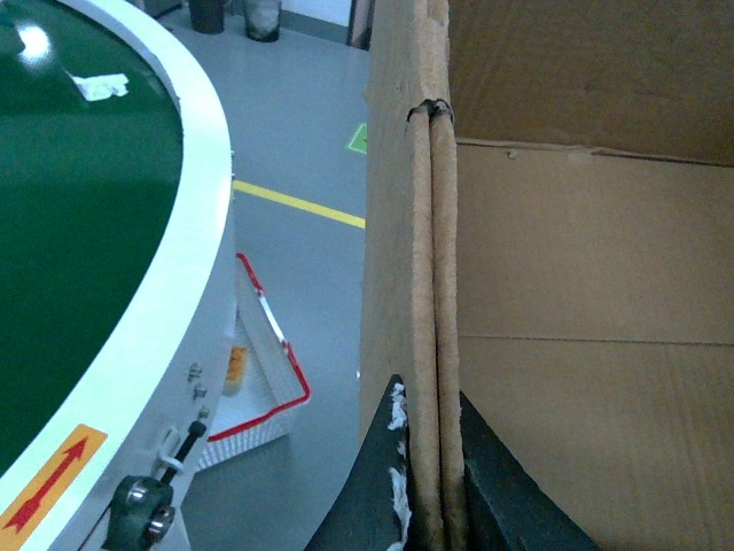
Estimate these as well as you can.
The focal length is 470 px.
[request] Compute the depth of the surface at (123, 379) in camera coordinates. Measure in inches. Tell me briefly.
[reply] The depth of the surface at (123, 379) is 15.2 inches.
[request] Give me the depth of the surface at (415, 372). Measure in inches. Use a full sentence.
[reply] The photo places the surface at (415, 372) at a depth of 3.0 inches.
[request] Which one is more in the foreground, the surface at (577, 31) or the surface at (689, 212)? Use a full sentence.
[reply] Checking the surface at (577, 31) against the surface at (689, 212), the one with less depth is the surface at (577, 31).
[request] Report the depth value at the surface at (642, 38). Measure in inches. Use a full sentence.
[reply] In this image, the depth of the surface at (642, 38) is roughly 10.0 inches.
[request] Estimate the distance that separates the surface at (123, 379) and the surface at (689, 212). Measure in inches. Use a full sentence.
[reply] From the surface at (123, 379) to the surface at (689, 212) it is 18.1 inches.
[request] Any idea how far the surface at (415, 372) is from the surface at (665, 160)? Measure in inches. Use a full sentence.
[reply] Measured in 3D, the distance from the surface at (415, 372) to the surface at (665, 160) is 14.5 inches.
